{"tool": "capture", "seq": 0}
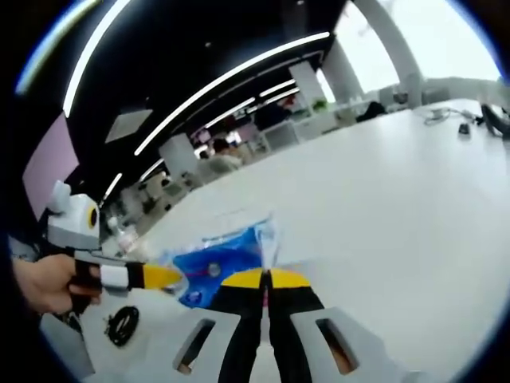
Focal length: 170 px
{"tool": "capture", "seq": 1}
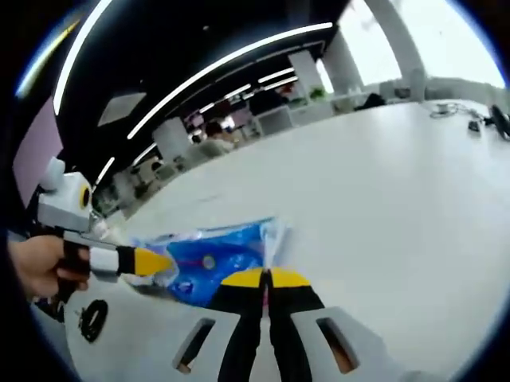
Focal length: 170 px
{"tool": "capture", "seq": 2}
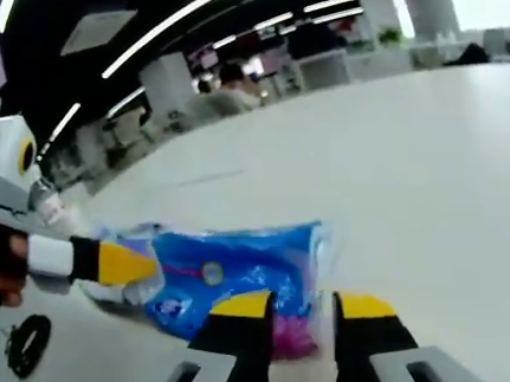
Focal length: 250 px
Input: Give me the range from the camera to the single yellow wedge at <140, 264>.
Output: 6.6 in
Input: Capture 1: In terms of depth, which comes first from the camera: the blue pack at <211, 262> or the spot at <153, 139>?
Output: the blue pack at <211, 262>
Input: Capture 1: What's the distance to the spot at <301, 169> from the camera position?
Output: 13.1 in
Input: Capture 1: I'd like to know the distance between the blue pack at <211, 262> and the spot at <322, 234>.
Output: 4.8 in
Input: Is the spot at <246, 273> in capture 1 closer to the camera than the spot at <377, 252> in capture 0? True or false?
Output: true
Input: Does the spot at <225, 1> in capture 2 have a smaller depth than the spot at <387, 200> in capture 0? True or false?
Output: false
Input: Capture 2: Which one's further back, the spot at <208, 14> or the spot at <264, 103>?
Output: the spot at <208, 14>
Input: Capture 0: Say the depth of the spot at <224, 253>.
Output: 6.3 in
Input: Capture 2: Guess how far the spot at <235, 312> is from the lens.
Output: 3.3 in
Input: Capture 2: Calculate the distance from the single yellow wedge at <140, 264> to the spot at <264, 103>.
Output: 92.8 in
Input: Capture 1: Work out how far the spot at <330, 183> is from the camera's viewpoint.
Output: 9.5 in
